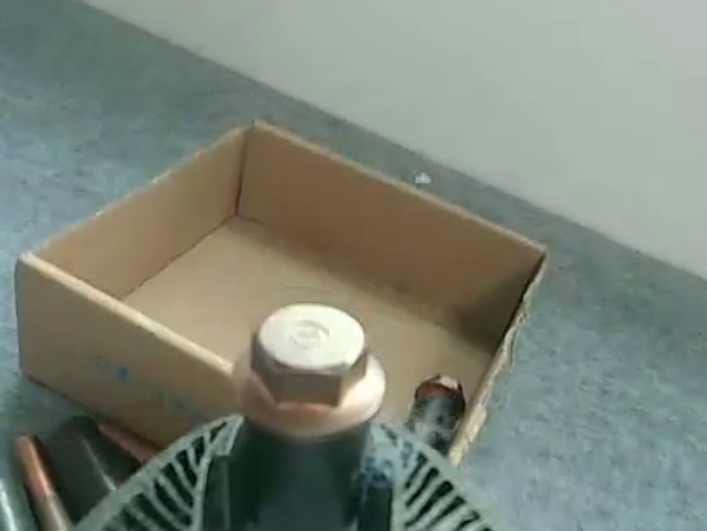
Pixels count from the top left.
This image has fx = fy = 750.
What distance separates the cardboard box near (130, 327) from the camera in mm? Return JSON. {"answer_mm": 237}
What distance separates the spot at (548, 440) from the camera in mm? Return JSON. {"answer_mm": 310}
What distance separates the spot at (699, 320) from the camera in mm? Return JSON. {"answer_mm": 411}
